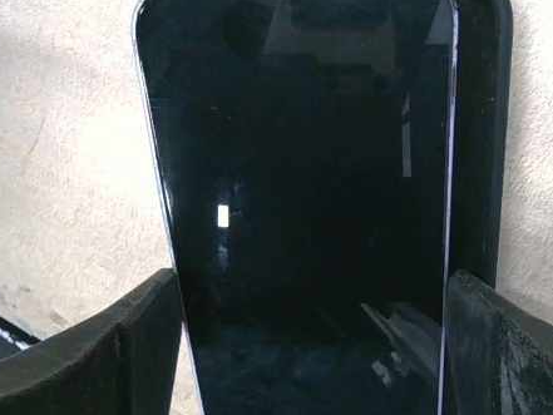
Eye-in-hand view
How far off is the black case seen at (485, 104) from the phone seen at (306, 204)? Roughly 4.9 cm
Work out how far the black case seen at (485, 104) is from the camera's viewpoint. Roughly 12.7 cm
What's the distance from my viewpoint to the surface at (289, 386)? Roughly 15.4 cm
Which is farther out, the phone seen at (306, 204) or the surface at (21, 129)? The surface at (21, 129)
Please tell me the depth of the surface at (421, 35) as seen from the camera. Roughly 11.9 cm
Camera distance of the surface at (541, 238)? Roughly 13.6 cm
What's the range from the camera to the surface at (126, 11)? Roughly 16.9 cm
